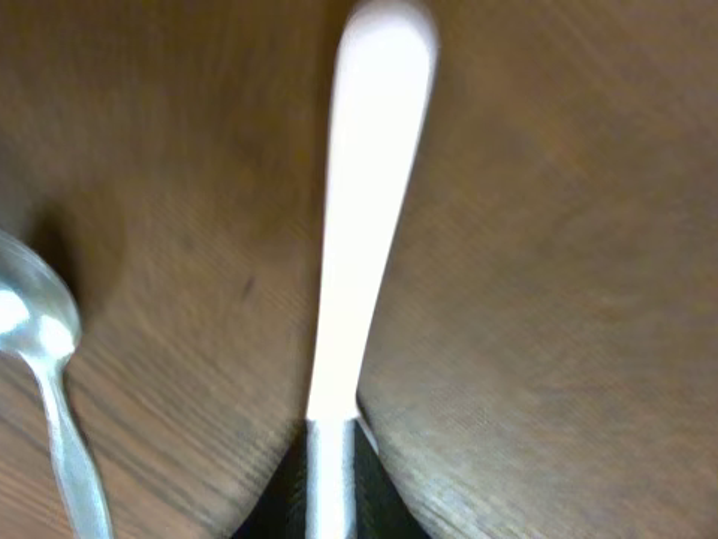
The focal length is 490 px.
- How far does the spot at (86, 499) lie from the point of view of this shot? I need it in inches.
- Its depth is about 5.1in.
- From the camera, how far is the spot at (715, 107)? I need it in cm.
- I'd estimate 12.6cm.
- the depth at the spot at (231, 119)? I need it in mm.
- The camera is 112mm from the spot at (231, 119).
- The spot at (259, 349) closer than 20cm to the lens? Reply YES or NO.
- YES.
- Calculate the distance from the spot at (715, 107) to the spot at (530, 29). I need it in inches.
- Best guess: 2.1in.
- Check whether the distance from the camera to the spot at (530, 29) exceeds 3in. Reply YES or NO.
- YES.
